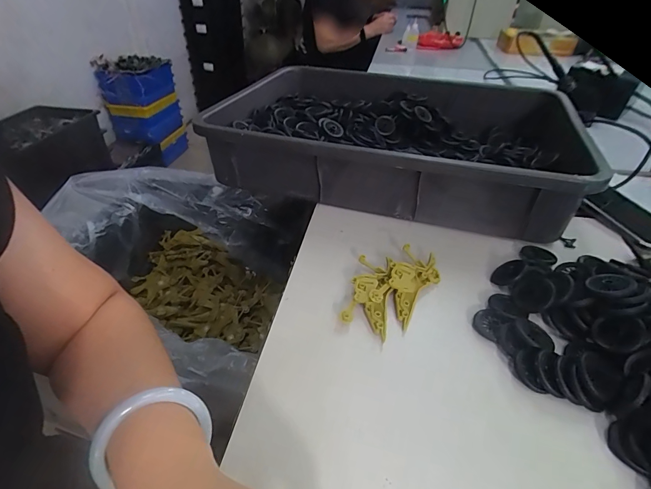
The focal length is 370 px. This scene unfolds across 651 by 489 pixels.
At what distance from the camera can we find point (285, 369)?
31.4 cm

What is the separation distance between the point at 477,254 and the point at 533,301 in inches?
3.46

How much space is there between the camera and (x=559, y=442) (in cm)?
27.0

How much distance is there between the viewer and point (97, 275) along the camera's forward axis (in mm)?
298

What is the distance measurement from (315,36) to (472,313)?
1.90 metres

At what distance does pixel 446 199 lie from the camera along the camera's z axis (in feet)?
1.42

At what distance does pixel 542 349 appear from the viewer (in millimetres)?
308

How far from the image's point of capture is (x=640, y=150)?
1.722 feet

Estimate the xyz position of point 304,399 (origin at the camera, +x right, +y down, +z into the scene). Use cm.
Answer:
(-1.7, 12.4, 29.2)

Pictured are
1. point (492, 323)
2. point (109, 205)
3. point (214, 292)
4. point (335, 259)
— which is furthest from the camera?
point (214, 292)

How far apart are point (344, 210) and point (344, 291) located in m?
0.16

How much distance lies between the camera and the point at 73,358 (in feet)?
0.83

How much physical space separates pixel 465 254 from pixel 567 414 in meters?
0.19

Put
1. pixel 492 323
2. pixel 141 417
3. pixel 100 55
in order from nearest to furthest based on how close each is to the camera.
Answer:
pixel 141 417
pixel 492 323
pixel 100 55

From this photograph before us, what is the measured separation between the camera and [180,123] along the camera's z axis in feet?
7.78

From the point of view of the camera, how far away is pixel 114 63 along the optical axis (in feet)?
6.27

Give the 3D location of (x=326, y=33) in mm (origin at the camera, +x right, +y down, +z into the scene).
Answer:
(7, -1063, 1841)

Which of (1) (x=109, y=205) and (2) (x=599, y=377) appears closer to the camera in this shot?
(2) (x=599, y=377)

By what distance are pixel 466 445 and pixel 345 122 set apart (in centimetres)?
51.1

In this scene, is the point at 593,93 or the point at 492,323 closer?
the point at 492,323

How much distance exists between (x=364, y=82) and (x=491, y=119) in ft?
0.78

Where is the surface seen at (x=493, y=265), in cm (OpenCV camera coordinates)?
(18.7, 2.3, 40.7)

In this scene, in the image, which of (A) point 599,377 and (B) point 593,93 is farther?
(B) point 593,93
